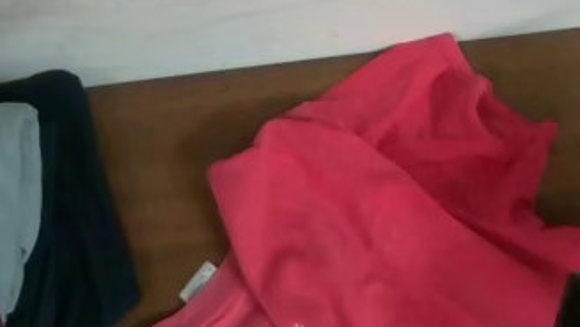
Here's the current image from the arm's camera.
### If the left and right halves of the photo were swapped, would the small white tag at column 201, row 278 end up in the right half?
Yes

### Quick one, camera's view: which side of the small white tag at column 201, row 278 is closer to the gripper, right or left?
Right

